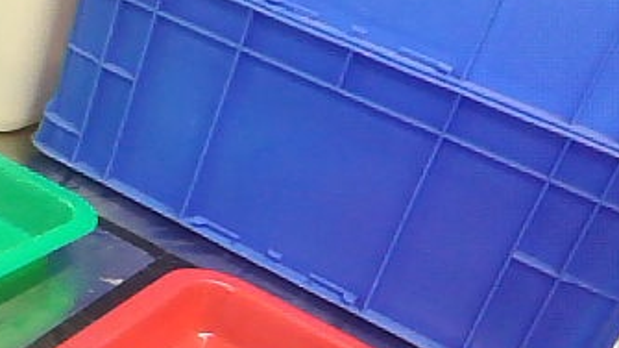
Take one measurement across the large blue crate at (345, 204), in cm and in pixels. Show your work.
Real span ≈ 16.3 cm
Endpoints: (312, 290), (402, 57)
Apparent span = √((402 - 312)² + (290 - 57)²) = 250 px
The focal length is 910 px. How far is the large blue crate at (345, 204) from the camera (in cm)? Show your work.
Depth = focal length · real span / apparent span = 910 · 16.3 / 250 = 59.3 cm
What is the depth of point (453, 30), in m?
0.53
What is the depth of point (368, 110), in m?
0.56
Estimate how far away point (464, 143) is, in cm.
53.5
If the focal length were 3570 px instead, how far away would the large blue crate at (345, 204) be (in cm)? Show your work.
Depth = focal length · real span / apparent span = 3570 · 16.3 / 250 = 232.8 cm
